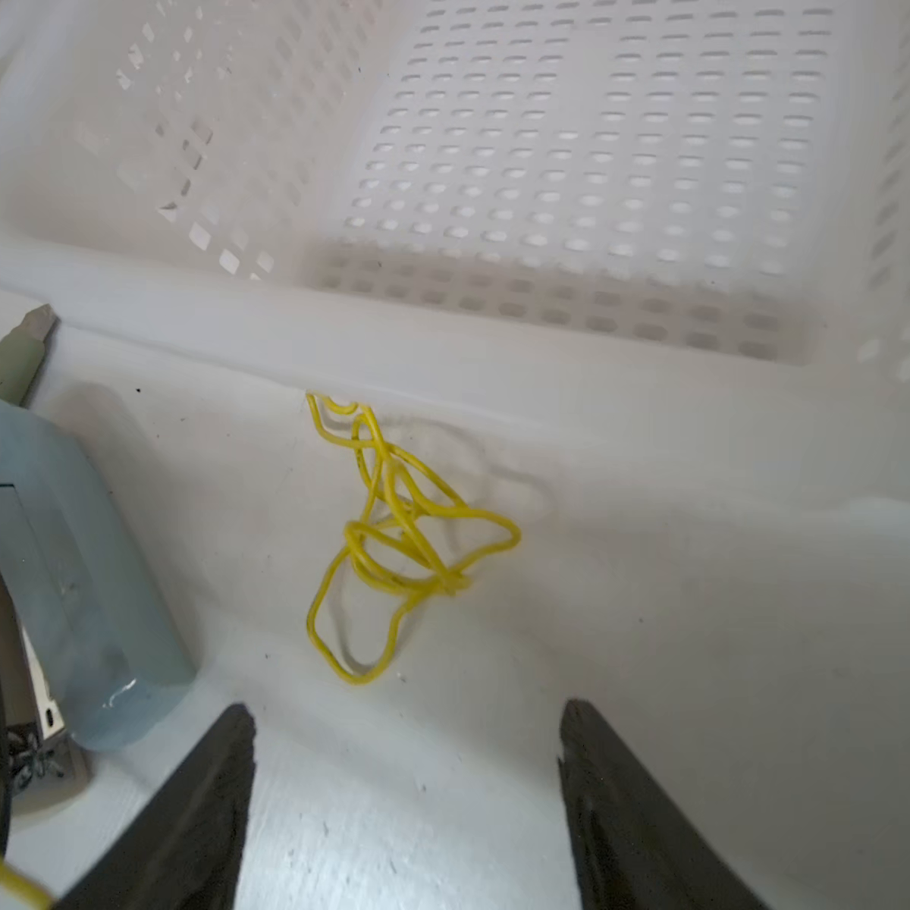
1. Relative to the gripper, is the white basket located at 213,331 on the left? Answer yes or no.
Yes
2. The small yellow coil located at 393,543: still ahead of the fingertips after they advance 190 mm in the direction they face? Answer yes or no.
No
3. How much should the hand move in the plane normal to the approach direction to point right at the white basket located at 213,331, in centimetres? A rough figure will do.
left by 3 and up by 6
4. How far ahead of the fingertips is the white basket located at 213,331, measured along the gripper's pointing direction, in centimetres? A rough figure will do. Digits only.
3
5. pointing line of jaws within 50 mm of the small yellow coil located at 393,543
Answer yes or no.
Yes
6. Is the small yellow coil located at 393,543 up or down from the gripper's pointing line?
down
